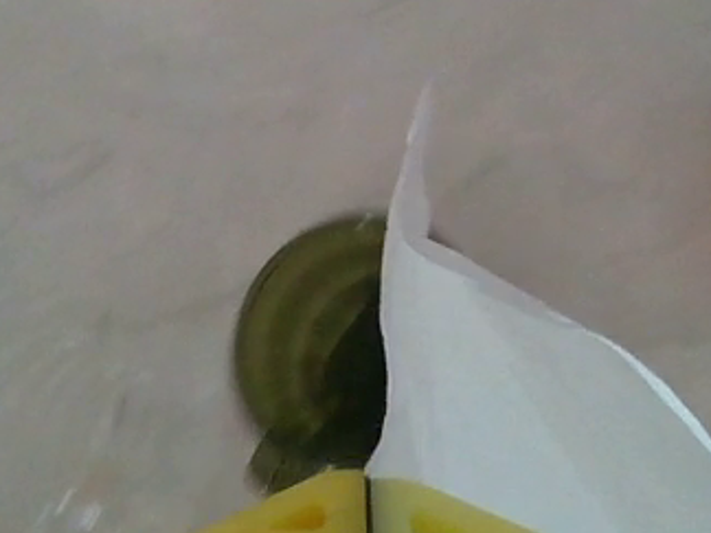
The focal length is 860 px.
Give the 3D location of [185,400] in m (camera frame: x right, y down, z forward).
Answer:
(-0.091, 0.071, 0.466)

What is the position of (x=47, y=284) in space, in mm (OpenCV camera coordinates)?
(-191, 10, 536)

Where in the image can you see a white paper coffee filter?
[543, 435]

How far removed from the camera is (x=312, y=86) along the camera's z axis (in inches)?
19.73

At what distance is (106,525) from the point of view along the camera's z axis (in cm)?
46.1

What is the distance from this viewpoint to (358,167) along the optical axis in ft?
1.541

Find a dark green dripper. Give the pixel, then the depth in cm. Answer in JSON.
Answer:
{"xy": [310, 341], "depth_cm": 38.6}

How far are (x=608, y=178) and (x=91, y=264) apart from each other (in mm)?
308

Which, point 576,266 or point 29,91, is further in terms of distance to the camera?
point 29,91

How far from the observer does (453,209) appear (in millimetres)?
438

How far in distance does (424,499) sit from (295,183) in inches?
15.98

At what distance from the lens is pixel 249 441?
44.2 centimetres

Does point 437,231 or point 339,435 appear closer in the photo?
point 339,435

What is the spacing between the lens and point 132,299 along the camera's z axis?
504 millimetres

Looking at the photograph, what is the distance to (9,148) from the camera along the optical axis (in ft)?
1.949

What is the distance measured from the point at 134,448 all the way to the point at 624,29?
33.8cm

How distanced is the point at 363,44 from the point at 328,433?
240 millimetres

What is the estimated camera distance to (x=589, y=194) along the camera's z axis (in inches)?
16.17

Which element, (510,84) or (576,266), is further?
(510,84)
